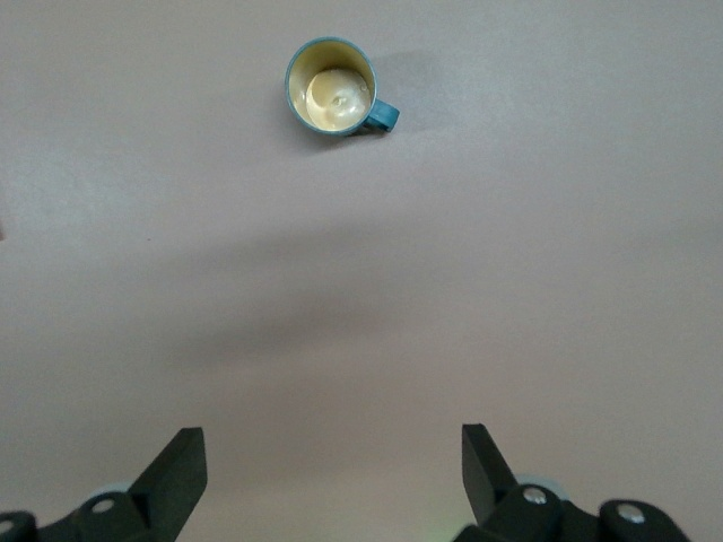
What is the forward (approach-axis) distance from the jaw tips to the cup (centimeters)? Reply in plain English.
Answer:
32.9 cm along the approach axis.
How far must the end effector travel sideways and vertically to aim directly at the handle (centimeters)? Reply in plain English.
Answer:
3.2 cm to the right and 18.5 cm up should do it.
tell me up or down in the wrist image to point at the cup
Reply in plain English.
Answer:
Up from the camera's view.
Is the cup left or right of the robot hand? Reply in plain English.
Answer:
Hmm, left.
